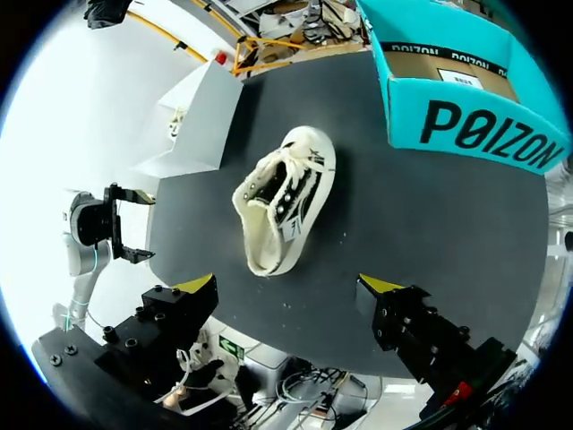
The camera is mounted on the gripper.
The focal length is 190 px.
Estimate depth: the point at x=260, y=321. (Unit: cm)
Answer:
33.1
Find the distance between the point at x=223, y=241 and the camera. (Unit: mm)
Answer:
401
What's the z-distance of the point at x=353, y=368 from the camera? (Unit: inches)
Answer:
9.3
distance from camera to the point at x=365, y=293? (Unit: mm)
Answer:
93
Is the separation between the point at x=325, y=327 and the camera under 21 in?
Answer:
Yes
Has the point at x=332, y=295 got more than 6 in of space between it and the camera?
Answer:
Yes
